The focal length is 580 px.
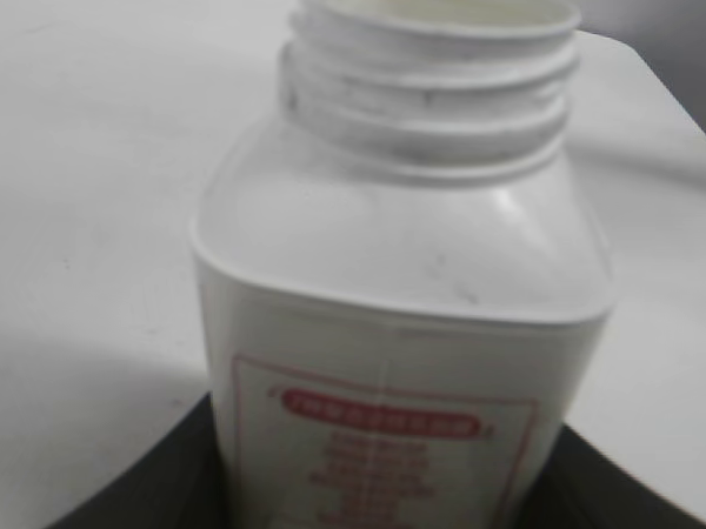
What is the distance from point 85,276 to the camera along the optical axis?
186 millimetres

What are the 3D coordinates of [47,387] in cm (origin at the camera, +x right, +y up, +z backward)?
(-7.9, -3.2, -15.3)

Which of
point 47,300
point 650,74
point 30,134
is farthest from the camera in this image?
point 650,74

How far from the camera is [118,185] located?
225 mm

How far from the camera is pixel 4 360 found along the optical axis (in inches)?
6.17

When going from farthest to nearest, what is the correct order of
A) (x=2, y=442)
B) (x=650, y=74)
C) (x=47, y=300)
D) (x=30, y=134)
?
(x=650, y=74), (x=30, y=134), (x=47, y=300), (x=2, y=442)

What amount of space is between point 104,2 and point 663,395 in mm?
369

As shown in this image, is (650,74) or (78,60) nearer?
(78,60)

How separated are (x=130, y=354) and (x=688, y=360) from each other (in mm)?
194

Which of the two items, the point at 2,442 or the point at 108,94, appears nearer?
the point at 2,442

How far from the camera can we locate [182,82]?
0.302 m

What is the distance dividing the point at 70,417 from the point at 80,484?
0.063 feet

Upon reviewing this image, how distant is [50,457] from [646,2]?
2.025 feet

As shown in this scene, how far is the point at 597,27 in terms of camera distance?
1.870 feet

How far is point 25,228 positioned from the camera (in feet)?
0.646

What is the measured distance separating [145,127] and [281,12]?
0.651 feet

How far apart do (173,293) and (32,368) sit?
0.045 meters

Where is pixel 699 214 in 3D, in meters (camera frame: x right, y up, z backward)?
(0.185, 0.027, -0.311)

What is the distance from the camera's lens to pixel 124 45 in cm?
32.1

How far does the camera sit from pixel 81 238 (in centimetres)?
19.9

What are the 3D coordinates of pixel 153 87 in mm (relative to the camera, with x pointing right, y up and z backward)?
(-101, 89, -291)

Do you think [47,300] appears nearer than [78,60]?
Yes

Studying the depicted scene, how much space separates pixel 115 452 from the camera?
14.3 centimetres
